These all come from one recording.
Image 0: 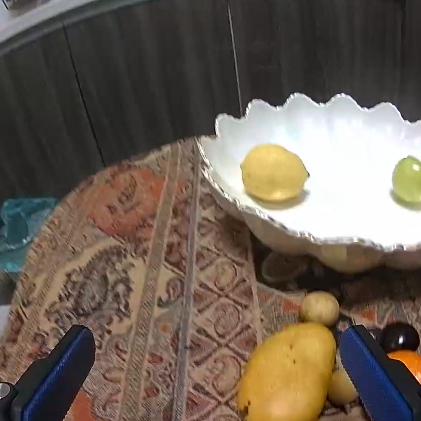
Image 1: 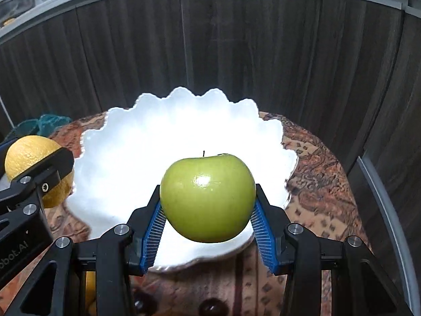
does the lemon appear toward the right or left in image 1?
left
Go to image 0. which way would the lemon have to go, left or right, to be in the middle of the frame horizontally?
left
